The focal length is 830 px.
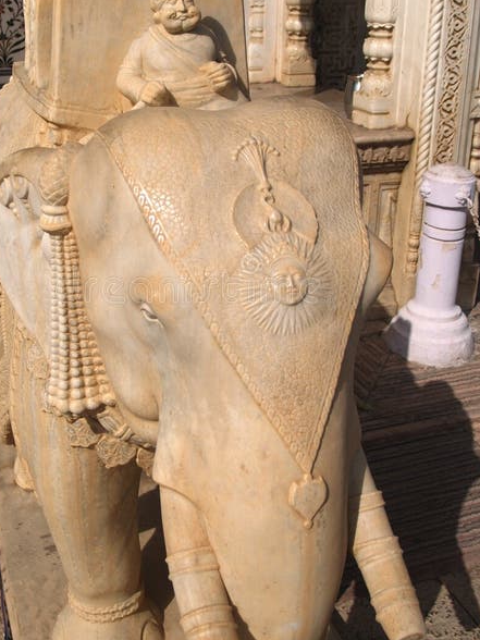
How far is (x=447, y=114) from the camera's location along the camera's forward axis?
5.11 meters

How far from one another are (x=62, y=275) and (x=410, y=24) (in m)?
4.09

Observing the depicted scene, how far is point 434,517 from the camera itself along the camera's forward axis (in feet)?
11.4

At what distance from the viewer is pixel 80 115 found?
190 centimetres

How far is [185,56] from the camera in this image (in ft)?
5.93

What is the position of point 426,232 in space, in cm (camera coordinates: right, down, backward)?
(110, -52, -495)

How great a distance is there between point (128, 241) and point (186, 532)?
0.48 m

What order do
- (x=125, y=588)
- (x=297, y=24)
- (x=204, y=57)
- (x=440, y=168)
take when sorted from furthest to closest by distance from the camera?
(x=297, y=24) → (x=440, y=168) → (x=125, y=588) → (x=204, y=57)

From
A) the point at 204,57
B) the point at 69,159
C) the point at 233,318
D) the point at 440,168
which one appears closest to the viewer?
the point at 233,318

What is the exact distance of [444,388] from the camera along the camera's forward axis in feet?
14.9

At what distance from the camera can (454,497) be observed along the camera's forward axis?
11.8 feet

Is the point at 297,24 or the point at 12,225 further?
the point at 297,24

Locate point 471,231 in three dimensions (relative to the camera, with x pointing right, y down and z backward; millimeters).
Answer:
(1537, -592, -5578)

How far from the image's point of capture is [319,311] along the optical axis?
4.15ft

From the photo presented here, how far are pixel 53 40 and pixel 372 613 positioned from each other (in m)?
2.16

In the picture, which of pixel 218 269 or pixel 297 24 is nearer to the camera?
pixel 218 269

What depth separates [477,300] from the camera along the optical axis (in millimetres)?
5707

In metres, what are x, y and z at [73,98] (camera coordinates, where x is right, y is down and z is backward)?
(-0.39, -0.52, -1.89)

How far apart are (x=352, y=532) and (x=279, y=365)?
1.35 feet

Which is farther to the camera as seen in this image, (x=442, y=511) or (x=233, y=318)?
(x=442, y=511)

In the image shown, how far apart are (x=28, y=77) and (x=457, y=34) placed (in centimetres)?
362

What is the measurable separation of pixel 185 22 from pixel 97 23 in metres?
0.22

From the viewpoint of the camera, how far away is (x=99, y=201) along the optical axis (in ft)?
4.52
